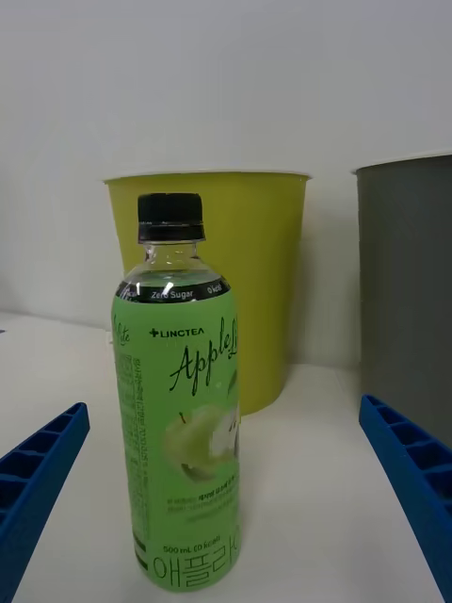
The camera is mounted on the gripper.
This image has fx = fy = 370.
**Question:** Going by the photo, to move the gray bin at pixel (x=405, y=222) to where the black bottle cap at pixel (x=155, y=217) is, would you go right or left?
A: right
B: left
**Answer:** B

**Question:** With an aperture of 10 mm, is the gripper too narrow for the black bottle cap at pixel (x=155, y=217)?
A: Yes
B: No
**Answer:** A

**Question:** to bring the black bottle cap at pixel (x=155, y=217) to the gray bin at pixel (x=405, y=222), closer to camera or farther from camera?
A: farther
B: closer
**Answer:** A

